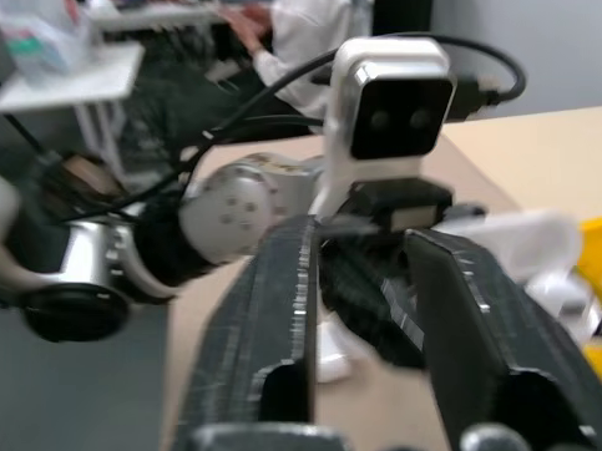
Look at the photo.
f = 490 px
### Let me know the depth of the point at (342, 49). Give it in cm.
About 19.4 centimeters

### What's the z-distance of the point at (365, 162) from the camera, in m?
About 0.211 meters

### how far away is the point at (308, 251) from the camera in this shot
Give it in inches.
About 3.1 inches

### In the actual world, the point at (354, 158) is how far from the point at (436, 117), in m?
About 0.039 meters

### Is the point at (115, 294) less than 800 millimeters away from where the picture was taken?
Yes

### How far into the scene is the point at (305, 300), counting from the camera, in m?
About 0.067 meters

